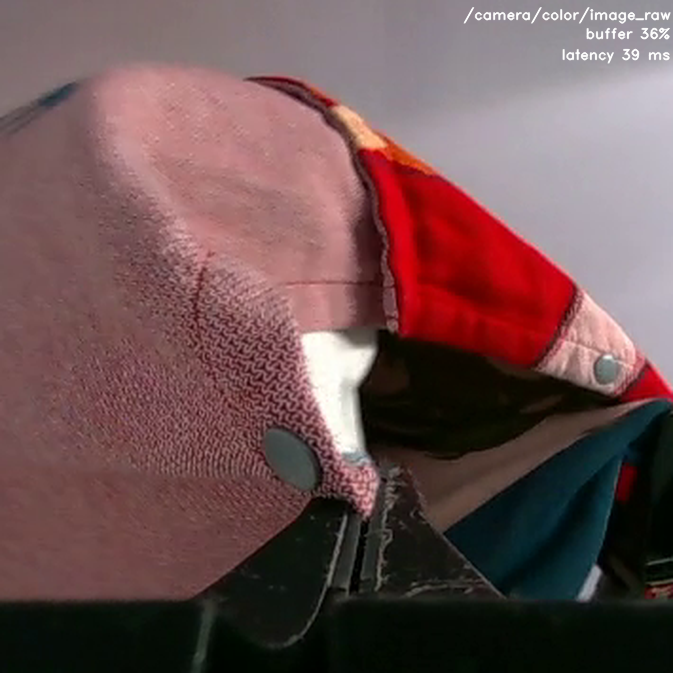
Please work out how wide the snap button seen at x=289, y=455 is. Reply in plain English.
The snap button seen at x=289, y=455 is approximately 1 cm in width.
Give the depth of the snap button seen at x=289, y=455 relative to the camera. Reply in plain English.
From the lens, the snap button seen at x=289, y=455 is about 12 cm away.
